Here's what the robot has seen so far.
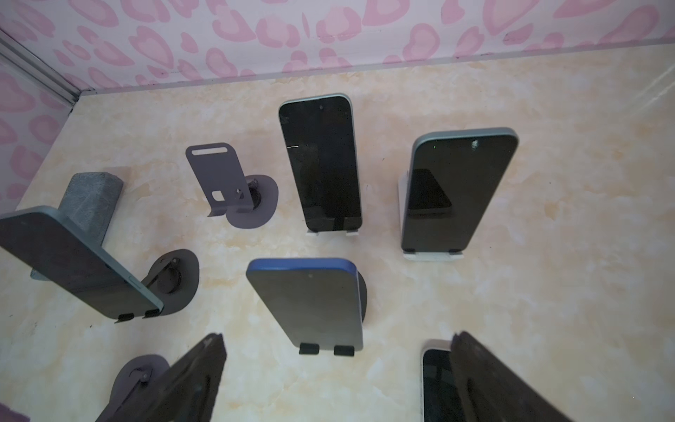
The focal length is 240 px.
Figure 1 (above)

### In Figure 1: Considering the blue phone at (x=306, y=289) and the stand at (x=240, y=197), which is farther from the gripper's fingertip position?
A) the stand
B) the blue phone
A

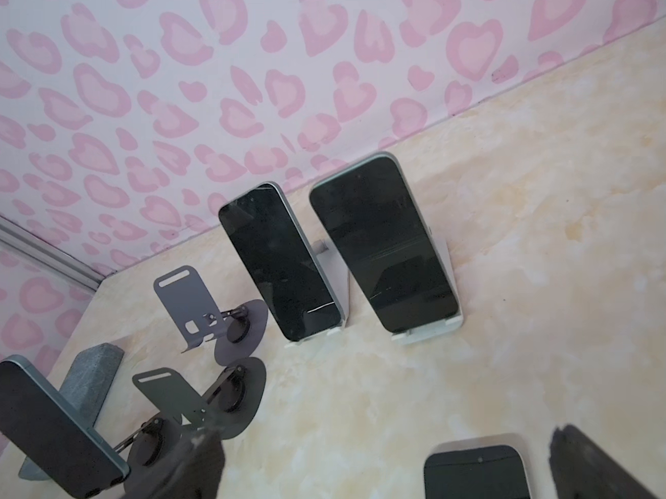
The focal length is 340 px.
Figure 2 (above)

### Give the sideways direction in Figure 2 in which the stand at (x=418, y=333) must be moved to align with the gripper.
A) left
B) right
A

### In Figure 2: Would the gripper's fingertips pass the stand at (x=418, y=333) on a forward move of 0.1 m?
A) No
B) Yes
A

